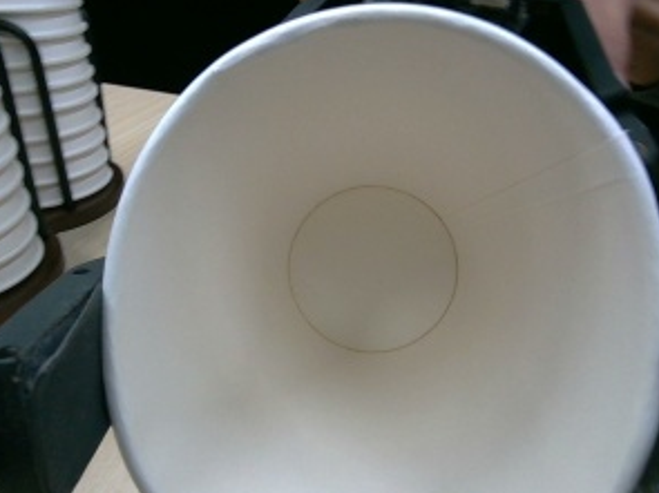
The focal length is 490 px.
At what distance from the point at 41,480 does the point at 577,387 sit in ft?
0.258

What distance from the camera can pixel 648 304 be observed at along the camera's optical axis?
0.068 meters

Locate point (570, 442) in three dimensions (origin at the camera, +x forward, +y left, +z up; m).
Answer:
(0.075, -0.036, -0.030)

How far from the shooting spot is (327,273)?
13.1 cm

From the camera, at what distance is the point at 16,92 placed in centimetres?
25.6

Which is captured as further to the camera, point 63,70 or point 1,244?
point 63,70

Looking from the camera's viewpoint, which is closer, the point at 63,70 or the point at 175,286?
the point at 175,286

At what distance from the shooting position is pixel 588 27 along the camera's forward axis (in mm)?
142

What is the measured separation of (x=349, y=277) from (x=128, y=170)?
30.7cm

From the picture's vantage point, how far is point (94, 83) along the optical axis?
12.53 inches

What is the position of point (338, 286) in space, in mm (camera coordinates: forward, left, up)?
(133, -2, -11)

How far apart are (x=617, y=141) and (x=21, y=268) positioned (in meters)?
0.266

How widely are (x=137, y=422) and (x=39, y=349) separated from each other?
0.82 inches

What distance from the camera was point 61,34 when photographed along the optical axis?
0.879 ft

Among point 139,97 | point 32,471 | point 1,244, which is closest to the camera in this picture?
point 32,471

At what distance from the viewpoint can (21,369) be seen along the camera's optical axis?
0.058 meters

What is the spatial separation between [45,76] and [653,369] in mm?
303

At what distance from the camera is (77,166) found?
0.305m

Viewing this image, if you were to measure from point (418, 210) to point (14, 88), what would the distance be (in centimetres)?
25.2

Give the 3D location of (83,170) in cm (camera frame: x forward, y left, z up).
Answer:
(31.0, 16.3, 5.0)

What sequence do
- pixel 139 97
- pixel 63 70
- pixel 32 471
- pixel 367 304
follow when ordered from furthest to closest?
pixel 139 97
pixel 63 70
pixel 367 304
pixel 32 471

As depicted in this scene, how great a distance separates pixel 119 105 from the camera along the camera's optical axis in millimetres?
498

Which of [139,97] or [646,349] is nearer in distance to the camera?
[646,349]
